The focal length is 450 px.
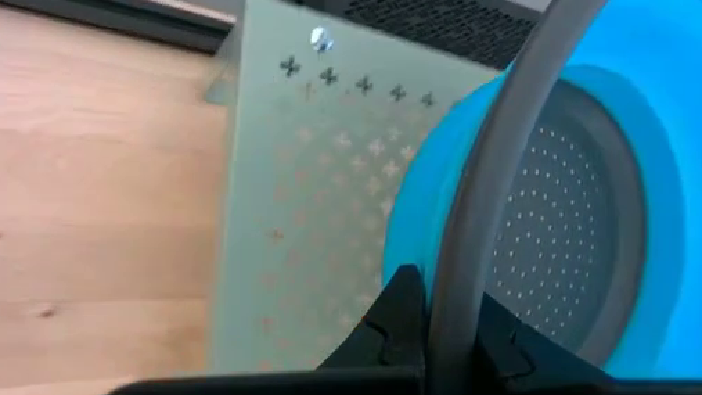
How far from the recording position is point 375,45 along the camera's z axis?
19.0cm

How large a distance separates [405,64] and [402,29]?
533 millimetres

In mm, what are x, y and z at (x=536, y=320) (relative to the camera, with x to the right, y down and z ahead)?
(69, 46, 160)

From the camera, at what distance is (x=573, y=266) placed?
164 mm

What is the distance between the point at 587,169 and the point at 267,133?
12.1 centimetres

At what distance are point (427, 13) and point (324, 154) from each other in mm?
606

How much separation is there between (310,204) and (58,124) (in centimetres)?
18.7

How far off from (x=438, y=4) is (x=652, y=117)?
2.027ft

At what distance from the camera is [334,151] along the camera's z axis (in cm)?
18.2

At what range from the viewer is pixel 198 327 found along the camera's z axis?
1.000ft

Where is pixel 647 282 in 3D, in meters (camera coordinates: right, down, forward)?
(0.123, 0.035, 0.175)

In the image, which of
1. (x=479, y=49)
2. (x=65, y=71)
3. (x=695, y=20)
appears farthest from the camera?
(x=479, y=49)

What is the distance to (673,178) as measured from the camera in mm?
167

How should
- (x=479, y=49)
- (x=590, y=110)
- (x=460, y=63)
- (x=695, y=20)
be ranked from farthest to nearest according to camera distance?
(x=479, y=49) > (x=460, y=63) > (x=590, y=110) > (x=695, y=20)

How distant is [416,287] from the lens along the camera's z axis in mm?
91

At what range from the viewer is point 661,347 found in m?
0.168

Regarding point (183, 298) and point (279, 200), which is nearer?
point (279, 200)

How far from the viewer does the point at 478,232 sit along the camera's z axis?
0.072 meters

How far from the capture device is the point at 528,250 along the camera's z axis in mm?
154

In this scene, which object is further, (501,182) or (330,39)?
(330,39)

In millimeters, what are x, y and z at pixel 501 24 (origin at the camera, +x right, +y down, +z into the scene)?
(267, -306, 774)

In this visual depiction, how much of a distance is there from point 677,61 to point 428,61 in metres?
0.097

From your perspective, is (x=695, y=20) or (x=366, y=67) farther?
(x=366, y=67)
